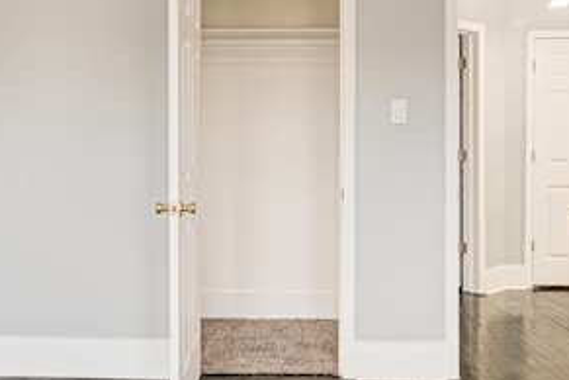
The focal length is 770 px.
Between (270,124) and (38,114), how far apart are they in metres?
1.70

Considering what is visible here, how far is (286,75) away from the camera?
16.4 ft

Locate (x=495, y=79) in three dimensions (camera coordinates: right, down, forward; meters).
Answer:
(1.66, -0.88, 6.07)

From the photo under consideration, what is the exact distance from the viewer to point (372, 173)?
3.78 metres

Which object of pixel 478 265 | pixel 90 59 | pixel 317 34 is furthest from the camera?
pixel 478 265

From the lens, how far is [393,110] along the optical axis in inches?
148

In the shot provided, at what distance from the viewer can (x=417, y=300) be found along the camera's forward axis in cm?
382

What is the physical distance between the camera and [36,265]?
12.5ft

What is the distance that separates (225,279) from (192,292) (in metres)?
1.58

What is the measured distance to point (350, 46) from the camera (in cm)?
374

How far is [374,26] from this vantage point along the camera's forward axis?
374 centimetres

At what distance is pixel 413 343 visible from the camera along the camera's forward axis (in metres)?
3.81

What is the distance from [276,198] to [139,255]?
4.76 feet

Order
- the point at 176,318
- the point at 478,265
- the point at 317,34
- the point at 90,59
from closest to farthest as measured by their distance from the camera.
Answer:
the point at 176,318
the point at 90,59
the point at 317,34
the point at 478,265

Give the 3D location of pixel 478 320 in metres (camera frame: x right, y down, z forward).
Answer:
(1.26, 0.84, 5.11)

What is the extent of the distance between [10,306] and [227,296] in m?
1.60

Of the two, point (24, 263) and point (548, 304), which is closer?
point (24, 263)

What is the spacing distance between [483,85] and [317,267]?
2.09 metres

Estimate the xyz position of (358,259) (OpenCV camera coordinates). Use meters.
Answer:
(0.36, 0.34, 3.81)

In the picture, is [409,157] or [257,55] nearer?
[409,157]

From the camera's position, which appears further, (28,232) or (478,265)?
(478,265)

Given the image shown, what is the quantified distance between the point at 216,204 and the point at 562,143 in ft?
9.63

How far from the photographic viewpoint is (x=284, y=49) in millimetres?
4949
